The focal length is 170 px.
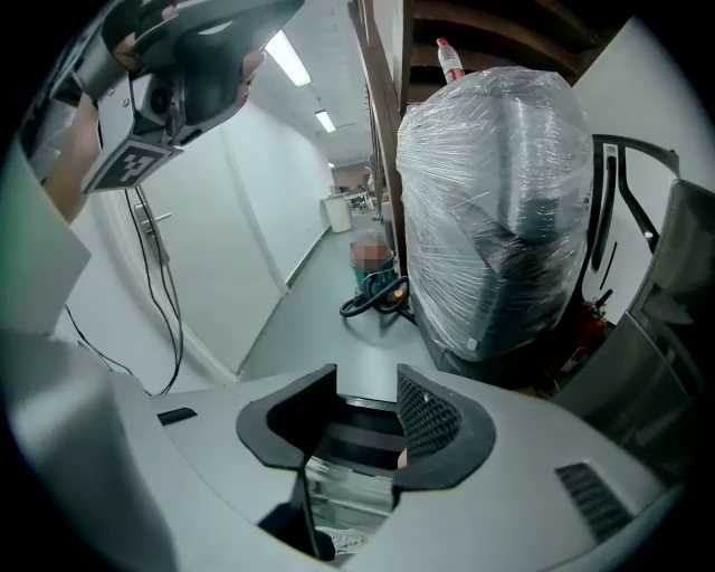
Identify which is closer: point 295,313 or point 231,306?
point 231,306

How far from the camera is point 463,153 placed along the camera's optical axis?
0.989 feet

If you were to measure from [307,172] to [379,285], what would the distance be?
2769 millimetres

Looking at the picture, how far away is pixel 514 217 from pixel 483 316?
0.272 metres

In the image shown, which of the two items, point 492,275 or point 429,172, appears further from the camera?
point 429,172

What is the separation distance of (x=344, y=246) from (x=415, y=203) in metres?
2.065

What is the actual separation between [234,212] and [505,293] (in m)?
1.582

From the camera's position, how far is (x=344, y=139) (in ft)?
11.228

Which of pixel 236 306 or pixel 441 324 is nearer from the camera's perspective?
pixel 441 324

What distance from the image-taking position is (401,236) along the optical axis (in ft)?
4.121

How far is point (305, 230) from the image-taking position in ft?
7.843

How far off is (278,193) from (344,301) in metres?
1.502

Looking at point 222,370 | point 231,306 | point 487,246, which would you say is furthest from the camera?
point 231,306

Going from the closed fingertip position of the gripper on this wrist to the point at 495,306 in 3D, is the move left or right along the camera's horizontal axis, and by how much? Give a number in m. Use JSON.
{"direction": "right", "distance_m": 0.357}

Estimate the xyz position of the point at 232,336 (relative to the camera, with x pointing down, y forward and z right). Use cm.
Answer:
(34.8, 93.1, -86.3)

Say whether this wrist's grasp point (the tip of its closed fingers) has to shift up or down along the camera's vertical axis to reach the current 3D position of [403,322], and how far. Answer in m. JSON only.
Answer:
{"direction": "down", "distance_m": 0.188}

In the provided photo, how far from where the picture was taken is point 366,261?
3.546ft

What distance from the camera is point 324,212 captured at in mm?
3357

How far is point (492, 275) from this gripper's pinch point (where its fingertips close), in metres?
0.416

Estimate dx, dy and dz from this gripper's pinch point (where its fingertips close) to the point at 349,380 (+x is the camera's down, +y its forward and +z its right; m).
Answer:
(0.434, 0.680, -0.065)

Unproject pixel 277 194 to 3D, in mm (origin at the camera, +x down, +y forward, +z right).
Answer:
(-1039, 1704, -993)

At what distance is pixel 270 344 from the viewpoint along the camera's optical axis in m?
1.095

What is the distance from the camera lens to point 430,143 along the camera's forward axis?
0.379 m

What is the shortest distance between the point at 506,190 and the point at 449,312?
0.397 m

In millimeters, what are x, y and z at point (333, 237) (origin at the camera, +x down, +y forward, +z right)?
(-916, 3191, -579)

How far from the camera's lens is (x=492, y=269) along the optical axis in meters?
0.352

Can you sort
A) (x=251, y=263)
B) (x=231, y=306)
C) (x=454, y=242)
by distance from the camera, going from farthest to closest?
(x=251, y=263) > (x=231, y=306) > (x=454, y=242)
